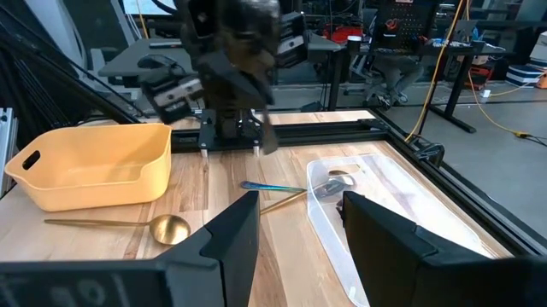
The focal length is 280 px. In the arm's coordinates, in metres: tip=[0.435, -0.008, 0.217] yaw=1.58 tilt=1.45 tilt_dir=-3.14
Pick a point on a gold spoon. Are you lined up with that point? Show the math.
Gold spoon: at (167, 225)
Going straight down, the gripper lands: below the picture
Error right in the picture ≈ -0.157 m
Error up in the picture ≈ 0.204 m
Picture right, in the arm's axes = (cos(yaw), sin(yaw)) = (cos(1.58), sin(1.58)) = (-0.009, 1.000)
Picture up, in the arm's axes = (-sin(yaw), cos(yaw)) = (-1.000, -0.009)
Move = error right · picture right + error up · picture up = -0.157 · (-0.009, 1.000) + 0.204 · (-1.000, -0.009) = (-0.203, -0.159) m
Target = tip + move = (0.435, -0.008) + (-0.203, -0.159) = (0.232, -0.167) m
Length of the move = √((-0.203)² + (-0.159)²) = 0.258 m
Lined up (within 0.02 m)? 0.258 ≥ 0.02, so no
